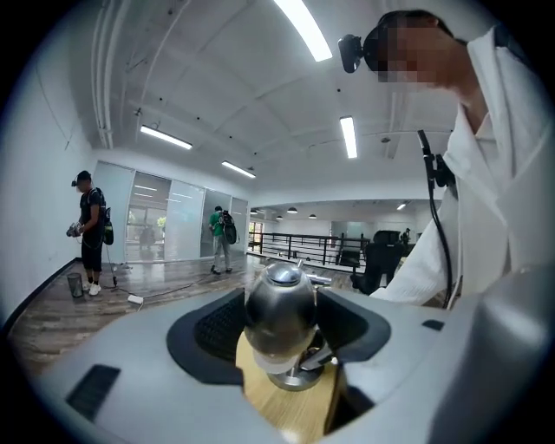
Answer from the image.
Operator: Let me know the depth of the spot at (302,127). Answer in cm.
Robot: Roughly 303.7cm from the viewpoint.
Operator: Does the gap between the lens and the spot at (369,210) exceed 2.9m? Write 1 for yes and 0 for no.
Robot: 1
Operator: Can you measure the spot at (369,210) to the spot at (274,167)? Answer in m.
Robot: Best guess: 5.056m.
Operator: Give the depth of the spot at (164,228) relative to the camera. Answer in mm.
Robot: 3094mm from the camera.
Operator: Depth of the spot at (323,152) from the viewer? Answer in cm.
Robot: Somewhere near 399.5cm.
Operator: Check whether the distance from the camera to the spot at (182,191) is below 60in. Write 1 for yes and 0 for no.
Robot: 0
